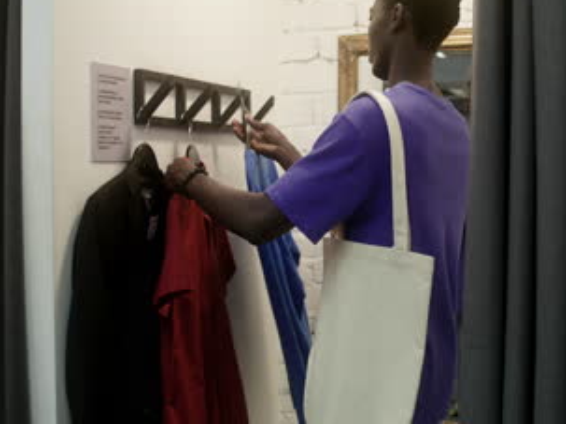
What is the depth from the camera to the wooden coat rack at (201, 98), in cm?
154.3
